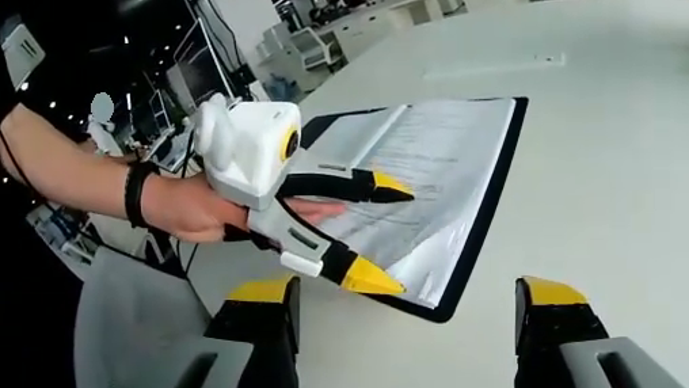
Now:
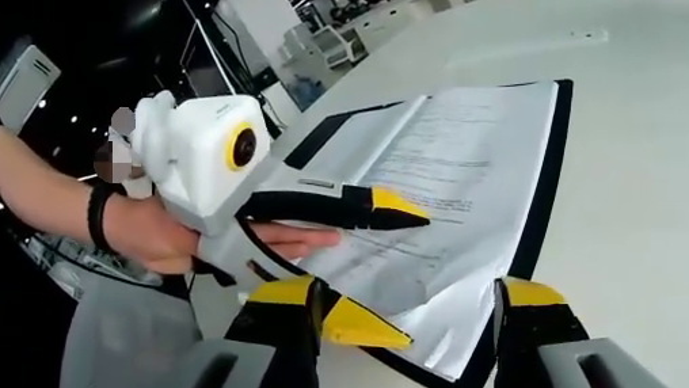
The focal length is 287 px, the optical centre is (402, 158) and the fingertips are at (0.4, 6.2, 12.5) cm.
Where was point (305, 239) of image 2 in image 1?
[320, 210]
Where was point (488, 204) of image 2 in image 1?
[455, 188]
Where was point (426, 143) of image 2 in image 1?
[407, 142]
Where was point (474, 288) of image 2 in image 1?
[445, 239]
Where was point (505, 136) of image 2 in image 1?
[470, 140]
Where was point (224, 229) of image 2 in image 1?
[269, 205]
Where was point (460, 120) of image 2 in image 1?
[435, 125]
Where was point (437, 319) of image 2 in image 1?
[420, 265]
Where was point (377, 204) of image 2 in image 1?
[378, 183]
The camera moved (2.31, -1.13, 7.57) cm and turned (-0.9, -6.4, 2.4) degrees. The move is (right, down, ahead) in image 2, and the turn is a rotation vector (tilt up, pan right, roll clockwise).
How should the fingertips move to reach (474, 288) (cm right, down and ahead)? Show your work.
In image 1: (445, 239)
Lens distortion: too large to triangulate
Depth ~ 15.4 cm
Right of the camera ~ 4.3 cm
Down from the camera ~ 7.7 cm
From the fingertips = (right, down, depth) - fingertips = (4.3, 7.7, 15.4) - (0.4, 6.2, 12.5) = (3.9, 1.5, 2.9) cm
Would the fingertips close on that exact spot? no
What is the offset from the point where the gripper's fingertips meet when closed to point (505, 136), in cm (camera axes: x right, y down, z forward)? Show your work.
In image 1: (470, 140)
Lens distortion: small
With the camera's turn undone = (470, 140) rotated by (0.9, 6.4, -2.4) degrees = (504, 131)
Disparity in y = 131 - 136 = -5 px, too small to triangulate
Depth ~ 25.6 cm
Right of the camera ~ 9.7 cm
Down from the camera ~ -2.0 cm
From the fingertips = (right, down, depth) - fingertips = (9.7, -2.0, 25.6) - (0.4, 6.2, 12.5) = (9.3, -8.2, 13.1) cm
Would the fingertips close on that exact spot? no
